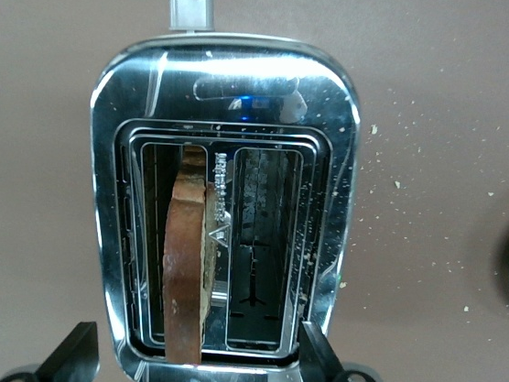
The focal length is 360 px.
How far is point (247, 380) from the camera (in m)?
0.247
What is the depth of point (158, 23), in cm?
33.9
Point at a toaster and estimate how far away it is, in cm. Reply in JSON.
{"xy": [242, 118], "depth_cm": 18.4}
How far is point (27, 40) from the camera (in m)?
0.353
